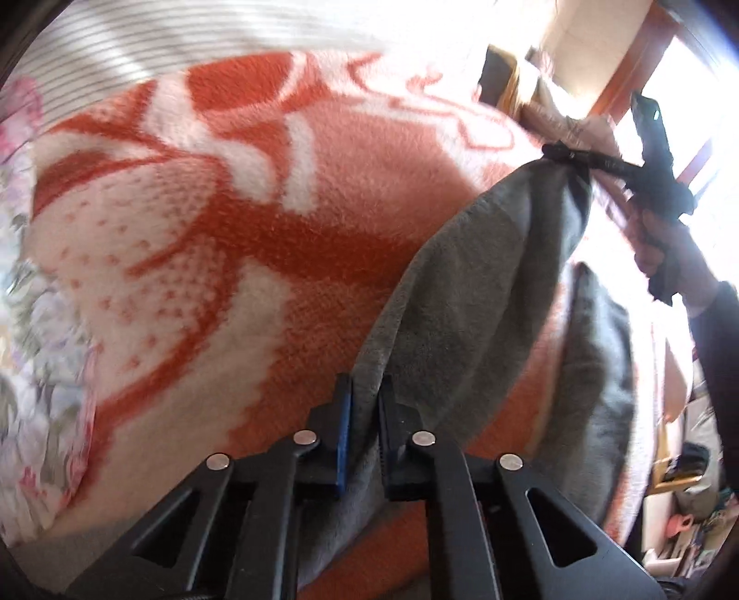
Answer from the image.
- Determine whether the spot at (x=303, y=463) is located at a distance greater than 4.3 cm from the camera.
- yep
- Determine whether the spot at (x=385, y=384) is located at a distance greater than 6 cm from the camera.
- yep
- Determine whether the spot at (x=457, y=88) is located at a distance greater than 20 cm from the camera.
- yep
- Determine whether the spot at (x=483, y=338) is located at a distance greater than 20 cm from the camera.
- nope
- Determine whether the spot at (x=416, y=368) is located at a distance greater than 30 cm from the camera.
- nope
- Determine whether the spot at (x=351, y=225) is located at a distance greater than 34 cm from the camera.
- nope
